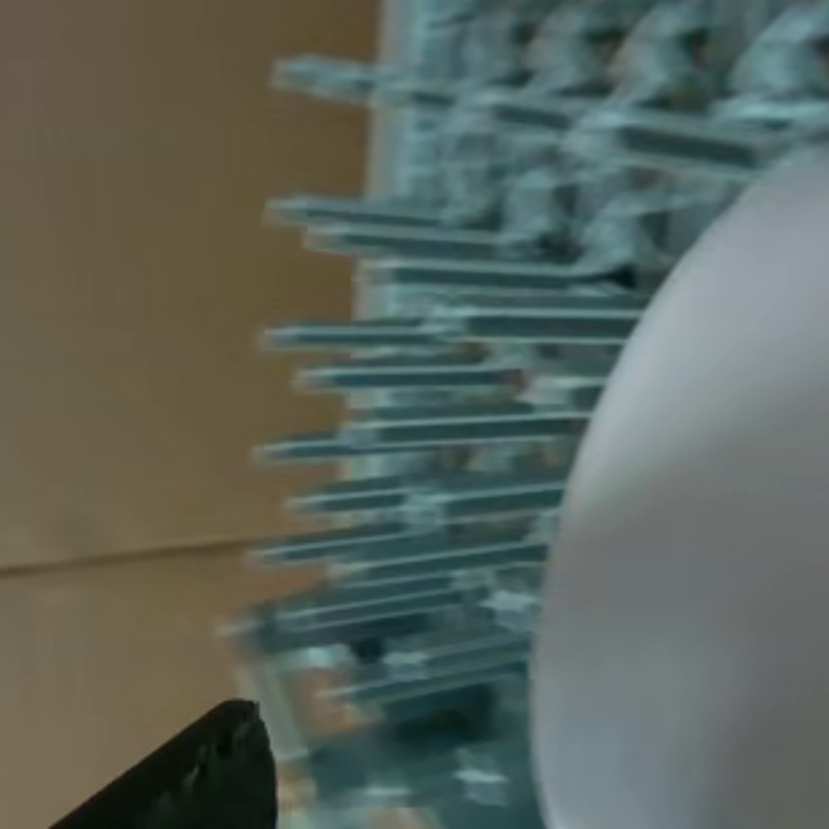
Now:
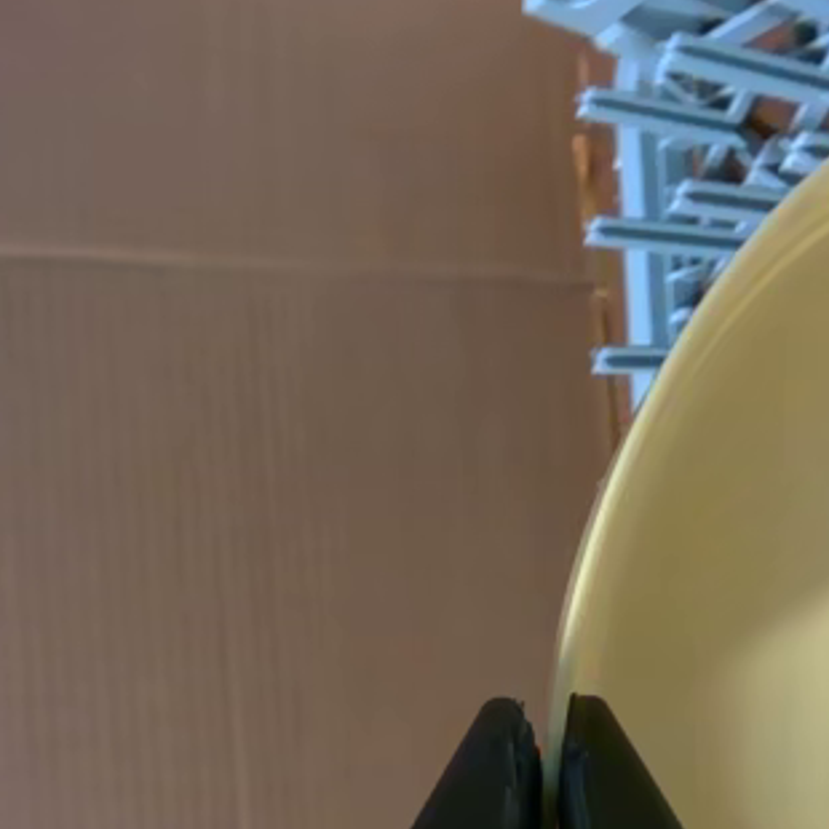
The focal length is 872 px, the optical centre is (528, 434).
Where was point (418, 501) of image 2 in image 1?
[145, 59]
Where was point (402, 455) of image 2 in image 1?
[129, 3]
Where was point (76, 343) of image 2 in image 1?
out of view
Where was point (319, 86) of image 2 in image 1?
out of view
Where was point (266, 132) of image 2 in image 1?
out of view
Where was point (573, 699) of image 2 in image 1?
on the gripper
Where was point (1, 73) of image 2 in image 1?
out of view
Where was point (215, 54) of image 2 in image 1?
out of view
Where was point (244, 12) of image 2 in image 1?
out of view
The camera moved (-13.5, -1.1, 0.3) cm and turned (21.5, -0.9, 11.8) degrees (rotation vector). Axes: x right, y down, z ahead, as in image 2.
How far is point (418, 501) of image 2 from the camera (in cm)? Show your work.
Match in image 1: (145, 59)
Lens distortion: small
With the camera's turn undone = (145, 59) rotated by (-21.5, 0.9, -11.8) degrees = (155, 483)
Parallax in x = 155 - 418 = -263 px
Pixels from centre = 155 - 528 = -373 px
Depth = (focal length × move right - pixels from centre × move ahead) / parallax = (872 × (-13.5) - (-373) × 0.3) / (-263) = (-11772 - (-111.9)) / (-263) = -11660.1 / (-263) = 44.3 cm
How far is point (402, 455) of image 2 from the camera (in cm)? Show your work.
Match in image 1: (129, 3)
Lens distortion: small
With the camera's turn undone = (129, 3) rotated by (-21.5, 0.9, -11.8) degrees = (138, 438)
Parallax in x = 138 - 402 = -264 px
Pixels from centre = 138 - 528 = -390 px
Depth = (focal length × move right - pixels from centre × move ahead) / parallax = (872 × (-13.5) - (-390) × 0.3) / (-264) = (-11772 - (-117)) / (-264) = -11655 / (-264) = 44.1 cm
